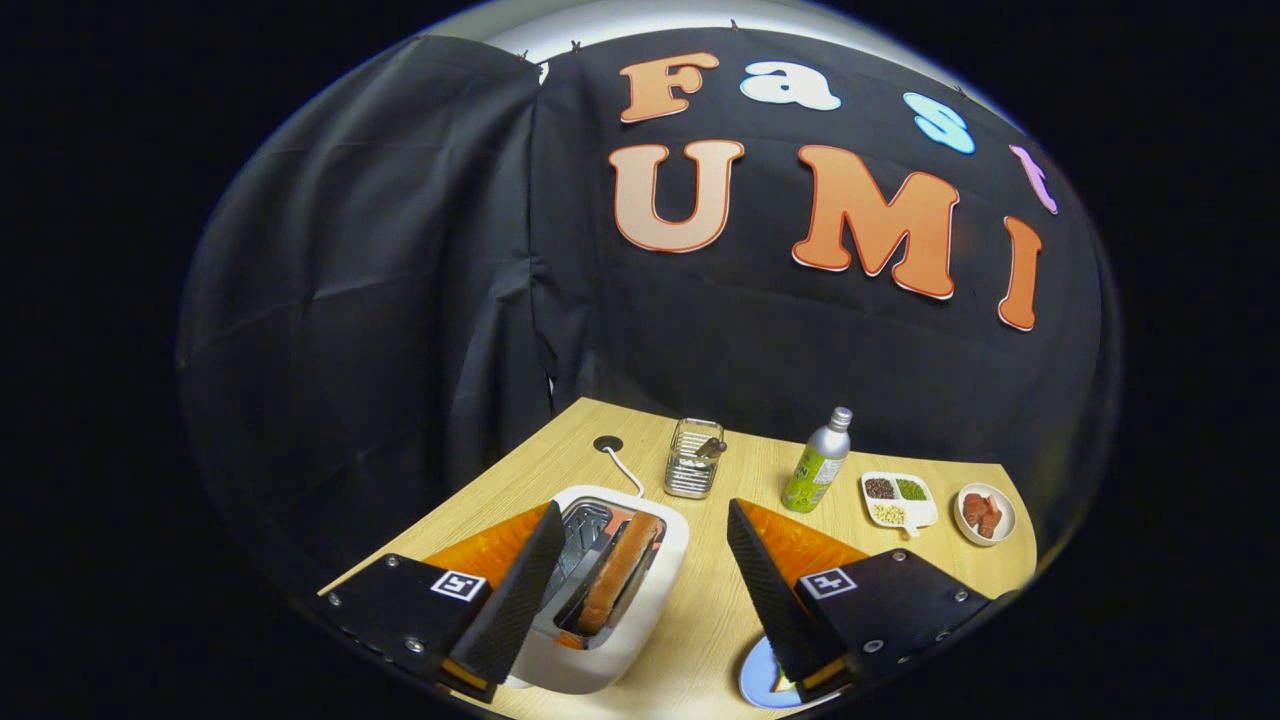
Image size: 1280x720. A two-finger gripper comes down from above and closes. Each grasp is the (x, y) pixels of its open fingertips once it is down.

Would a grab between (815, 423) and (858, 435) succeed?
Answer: Yes

